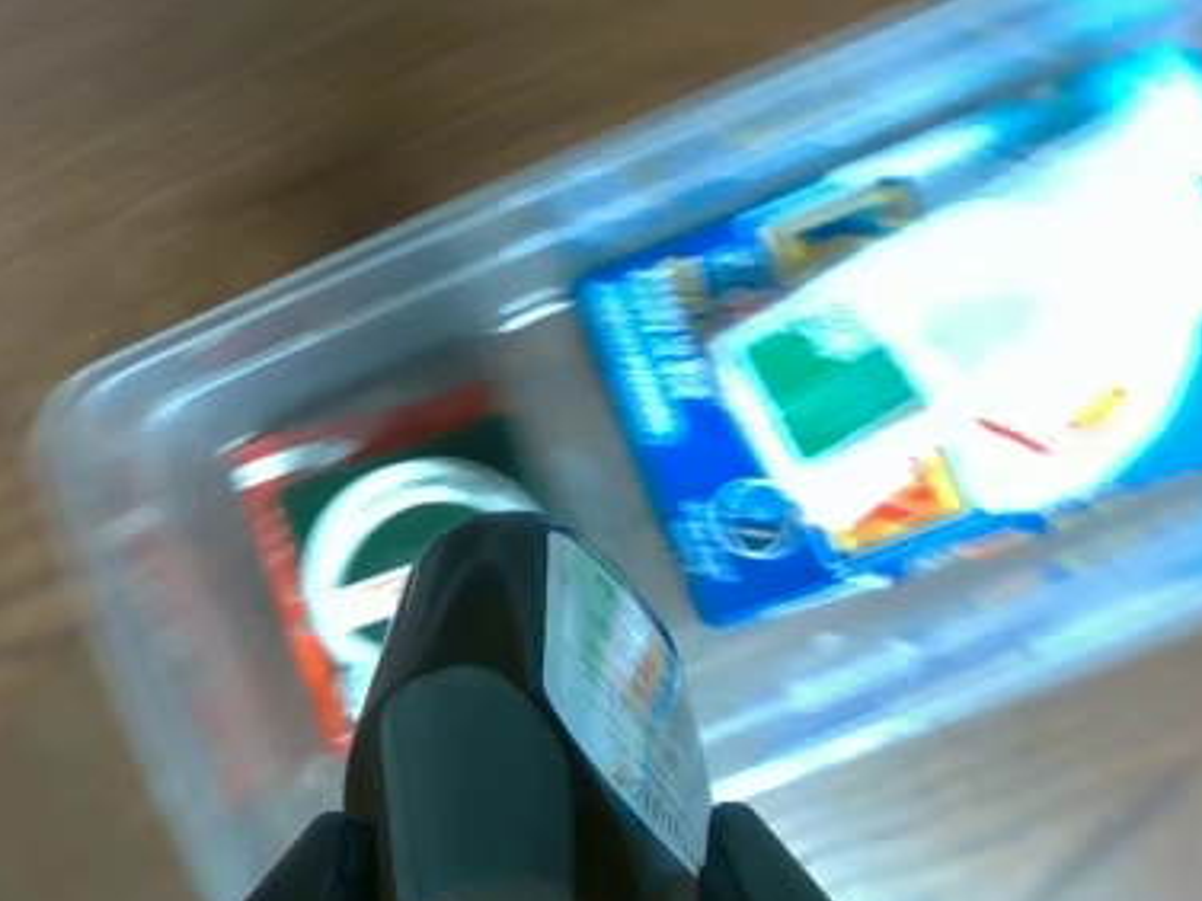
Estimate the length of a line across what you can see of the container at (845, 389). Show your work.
Physical size ≈ 19.6 cm
Edges: (729, 84), (969, 714)
Size in the image = √((969 − 729)² + (714 − 84)²) = 674 px
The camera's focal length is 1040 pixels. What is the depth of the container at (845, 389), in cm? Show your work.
Distance = focal length × physical size / size in the image = 1040 × 19.6 / 674 = 30.2 cm
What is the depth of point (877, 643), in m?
0.301
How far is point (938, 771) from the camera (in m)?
0.300
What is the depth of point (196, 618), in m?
0.315
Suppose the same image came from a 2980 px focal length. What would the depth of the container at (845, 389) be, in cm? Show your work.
Distance = focal length × physical size / size in the image = 2980 × 19.6 / 674 = 86.7 cm
